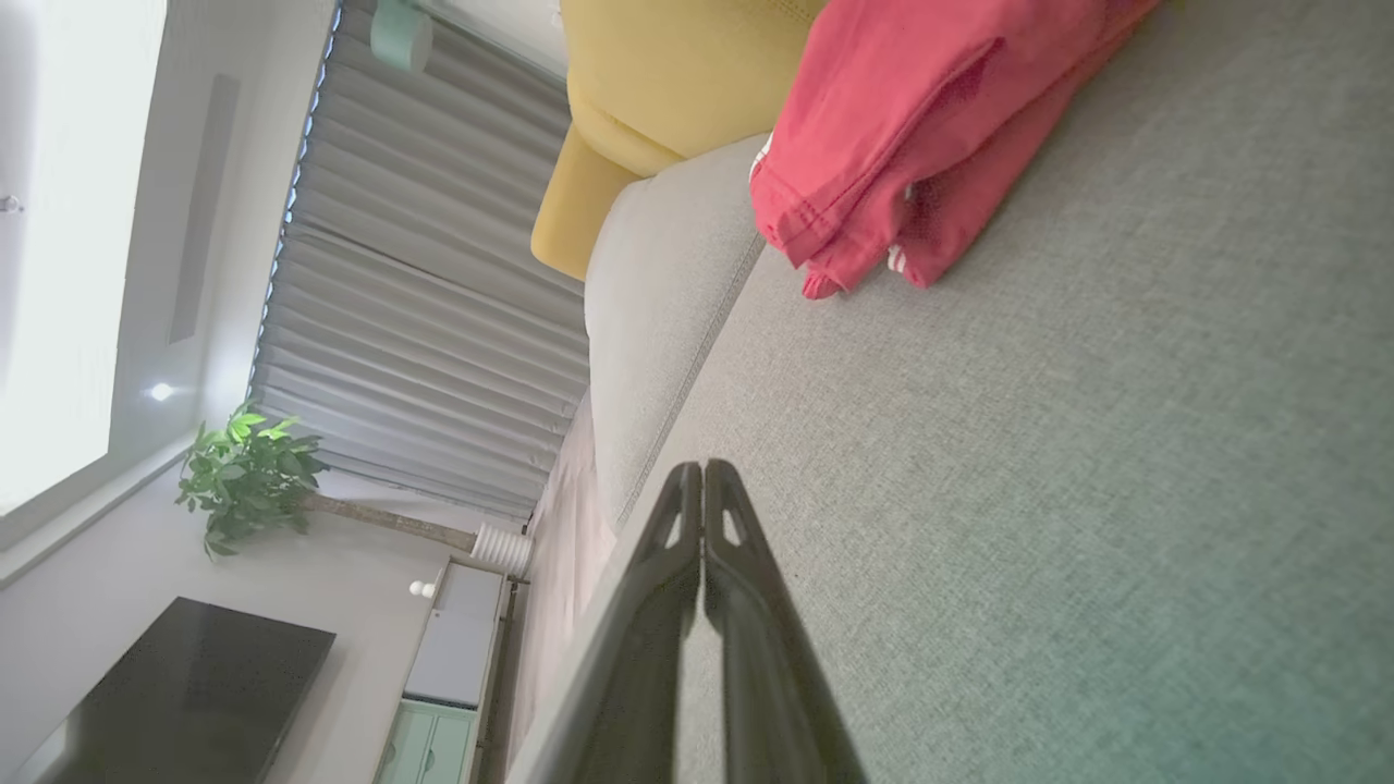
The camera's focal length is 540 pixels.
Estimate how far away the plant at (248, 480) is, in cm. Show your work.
Real size ≈ 77.5 cm
Endpoints: (229, 555), (265, 419)
Size in pixels = √((265 − 229)² + (555 − 419)²) = 141 px
Depth = focal length × real size ÷ size in pixels = 540 × 77.5 ÷ 141 = 296.8 cm
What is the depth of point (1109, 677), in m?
0.12
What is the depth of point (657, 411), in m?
0.64
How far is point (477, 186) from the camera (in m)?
3.26
